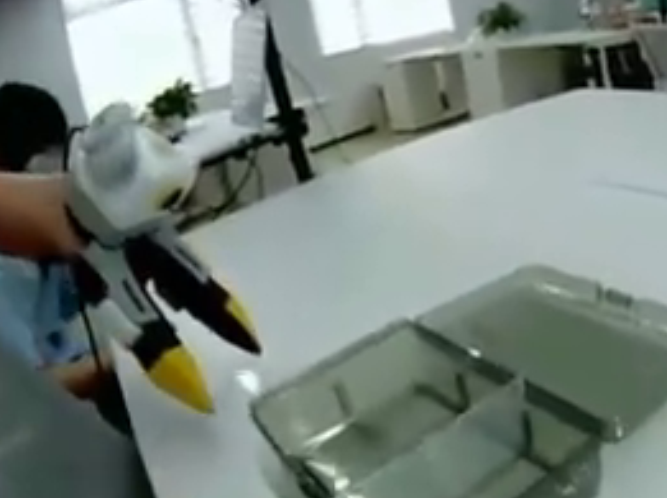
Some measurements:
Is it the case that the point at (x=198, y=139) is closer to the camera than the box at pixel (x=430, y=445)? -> No.
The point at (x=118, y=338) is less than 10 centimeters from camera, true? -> No.
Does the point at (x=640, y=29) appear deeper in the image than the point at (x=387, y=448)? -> Yes.
